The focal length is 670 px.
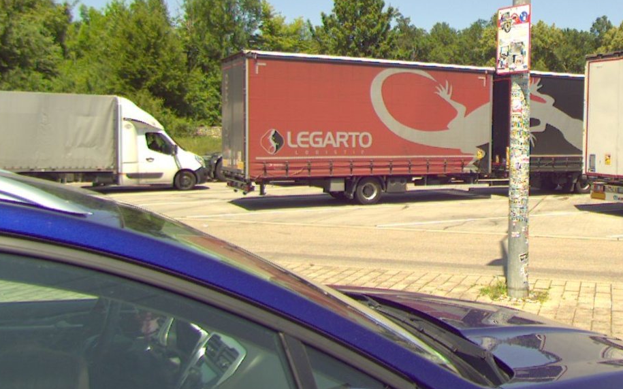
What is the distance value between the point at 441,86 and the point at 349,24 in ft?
83.7

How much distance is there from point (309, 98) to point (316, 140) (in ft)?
3.59

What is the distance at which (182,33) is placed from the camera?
45656 mm

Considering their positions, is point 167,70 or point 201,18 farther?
point 201,18

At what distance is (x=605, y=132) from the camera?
16.0 m

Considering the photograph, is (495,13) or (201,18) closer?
(495,13)

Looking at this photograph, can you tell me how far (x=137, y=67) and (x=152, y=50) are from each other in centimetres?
123

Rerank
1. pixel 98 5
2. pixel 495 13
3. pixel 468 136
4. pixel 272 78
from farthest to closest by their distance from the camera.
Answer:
pixel 98 5 → pixel 468 136 → pixel 272 78 → pixel 495 13

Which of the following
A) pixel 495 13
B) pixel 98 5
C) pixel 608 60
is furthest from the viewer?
pixel 98 5

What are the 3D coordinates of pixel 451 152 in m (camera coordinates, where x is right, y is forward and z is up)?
(4.29, 20.08, 1.23)

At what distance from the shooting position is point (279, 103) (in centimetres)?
1810

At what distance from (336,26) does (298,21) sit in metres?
2.85

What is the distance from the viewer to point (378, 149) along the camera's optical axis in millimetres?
19206

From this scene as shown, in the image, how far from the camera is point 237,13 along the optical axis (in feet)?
138

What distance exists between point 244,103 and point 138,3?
29761mm

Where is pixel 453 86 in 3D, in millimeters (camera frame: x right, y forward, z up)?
(4338, 19917, 3159)

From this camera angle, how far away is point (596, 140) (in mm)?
16320

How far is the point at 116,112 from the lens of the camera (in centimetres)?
2369

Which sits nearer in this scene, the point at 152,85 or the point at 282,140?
the point at 282,140

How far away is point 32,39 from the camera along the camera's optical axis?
4316 cm

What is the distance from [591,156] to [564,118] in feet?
17.3

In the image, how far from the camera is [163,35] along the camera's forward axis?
4197 centimetres

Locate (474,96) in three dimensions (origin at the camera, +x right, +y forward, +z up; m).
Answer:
(5.04, 20.20, 2.94)
